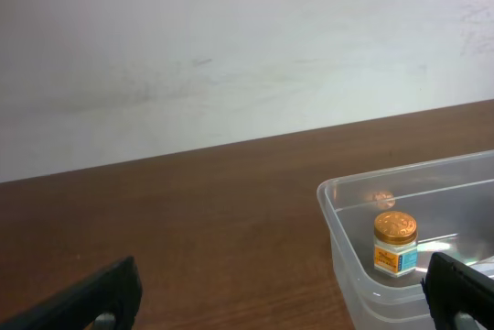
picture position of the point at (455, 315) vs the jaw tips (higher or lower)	lower
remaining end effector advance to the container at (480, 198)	198 millimeters
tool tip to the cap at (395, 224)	216 millimeters
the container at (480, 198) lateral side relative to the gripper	right
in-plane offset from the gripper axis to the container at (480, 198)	right: 209 millimeters, down: 98 millimeters
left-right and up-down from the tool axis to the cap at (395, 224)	right: 105 millimeters, down: 102 millimeters
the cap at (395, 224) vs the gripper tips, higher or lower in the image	higher
